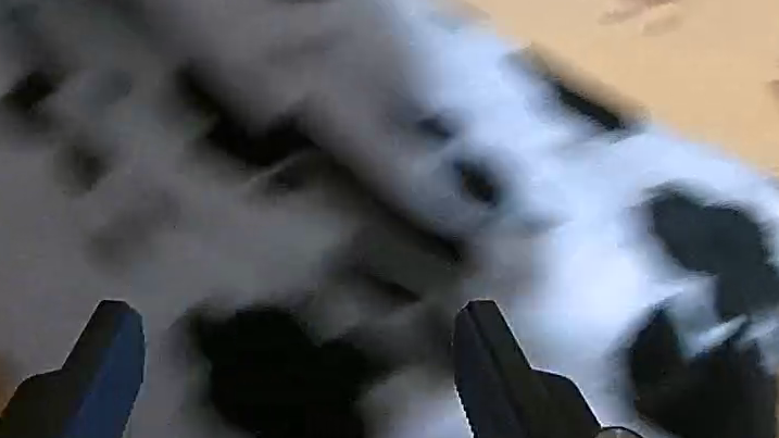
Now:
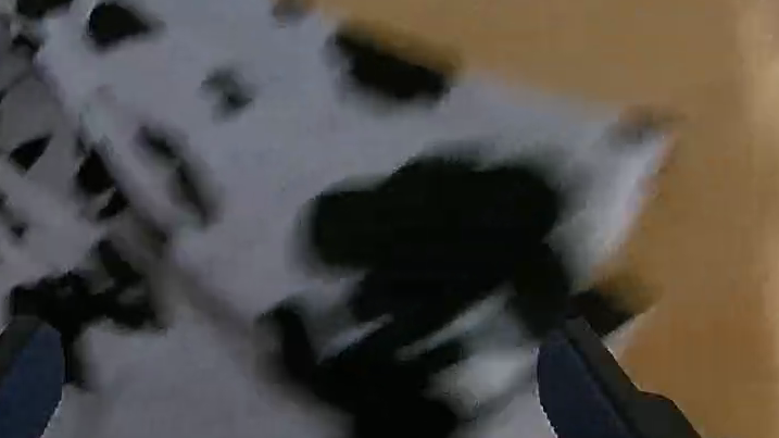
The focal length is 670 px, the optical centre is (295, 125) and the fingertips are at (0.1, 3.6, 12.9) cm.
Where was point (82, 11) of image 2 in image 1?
out of view
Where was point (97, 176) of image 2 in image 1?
[283, 142]
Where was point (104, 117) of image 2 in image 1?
[318, 80]
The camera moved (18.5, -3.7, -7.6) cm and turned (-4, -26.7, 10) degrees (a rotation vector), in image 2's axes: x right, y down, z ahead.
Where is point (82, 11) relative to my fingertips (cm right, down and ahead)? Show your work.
Same point in image 1: out of view, so can't triangulate
Depth ≈ 33.1 cm
Right of the camera ≈ -11.1 cm
Down from the camera ≈ -5.9 cm
From the fingertips = (right, down, depth) - fingertips = (-11.1, -5.9, 33.1) - (0.1, 3.6, 12.9) = (-11.2, -9.5, 20.2) cm
Between the fingers? no
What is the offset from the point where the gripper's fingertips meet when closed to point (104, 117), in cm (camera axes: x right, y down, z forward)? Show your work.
Same point in image 1: (318, 80)
Lens distortion: small
With the camera's turn undone = (318, 80) rotated by (4, 26.7, -10) degrees = (647, -11)
Parallax in x = 647 - 104 = 543 px
Pixels from centre = 647 - 295 = 352 px
Depth = (focal length × move right - pixels from centre × move ahead) / parallax = (670 × 18.5 - 352 × (-7.6)) / 543 = (12395 - (-2675.2)) / 543 = 15070.2 / 543 = 27.8 cm
Right of the camera ≈ -8.2 cm
Down from the camera ≈ -0.3 cm
From the fingertips = (right, down, depth) - fingertips = (-8.2, -0.3, 27.8) - (0.1, 3.6, 12.9) = (-8.3, -3.9, 14.9) cm
Between the fingers? no
